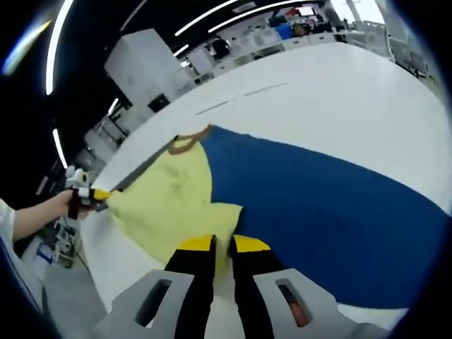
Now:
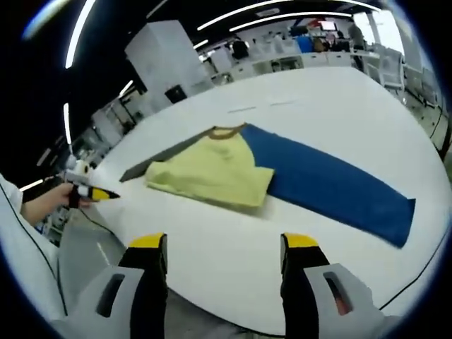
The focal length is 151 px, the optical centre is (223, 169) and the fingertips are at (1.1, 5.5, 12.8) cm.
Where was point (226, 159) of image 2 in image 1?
[175, 186]
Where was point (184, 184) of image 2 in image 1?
[131, 225]
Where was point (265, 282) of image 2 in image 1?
out of view
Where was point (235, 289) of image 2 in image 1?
out of view
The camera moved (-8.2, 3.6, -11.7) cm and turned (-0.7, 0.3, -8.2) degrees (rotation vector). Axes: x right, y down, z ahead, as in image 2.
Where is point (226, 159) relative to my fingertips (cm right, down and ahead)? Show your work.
Same point in image 1: (175, 186)
Lens distortion: small
Without the rotation = (175, 186) rotated by (0.7, -0.3, 8.2) degrees = (172, 177)
Parallax in x = 172 - 226 = -54 px
Pixels from centre = 172 - 223 = -51 px
Depth = (focal length · move right - pixels from centre · move ahead) / parallax = (151 · (-8.2) - (-51) · (-11.7)) / (-54) = (-1238.2 - 596.7) / (-54) = -1834.9 / (-54) = 34.0 cm
Right of the camera ≈ 0.6 cm
Down from the camera ≈ -2.4 cm
Offset = (right, down, depth) - fingertips = (0.6, -2.4, 34.0) - (1.1, 5.5, 12.8) = (-0.5, -7.9, 21.2) cm
Would closing now pinch that exact spot? no
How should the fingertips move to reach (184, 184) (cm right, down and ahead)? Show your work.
Same point in image 1: (131, 225)
Lens distortion: too large to triangulate
Depth ≈ 32.0 cm
Right of the camera ≈ -8.5 cm
Down from the camera ≈ 3.2 cm
Offset = (right, down, depth) - fingertips = (-8.5, 3.2, 32.0) - (1.1, 5.5, 12.8) = (-9.6, -2.3, 19.2) cm
Would closing now pinch that exact spot? no
